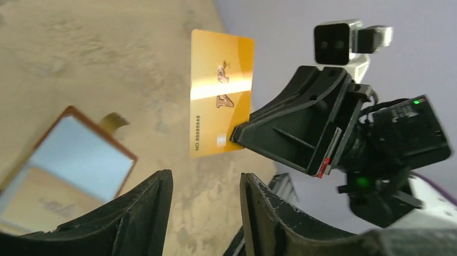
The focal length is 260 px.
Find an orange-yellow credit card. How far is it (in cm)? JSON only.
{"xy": [221, 50], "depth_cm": 17.1}
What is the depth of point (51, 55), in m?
0.284
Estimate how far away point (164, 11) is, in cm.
47.6
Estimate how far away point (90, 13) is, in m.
0.340
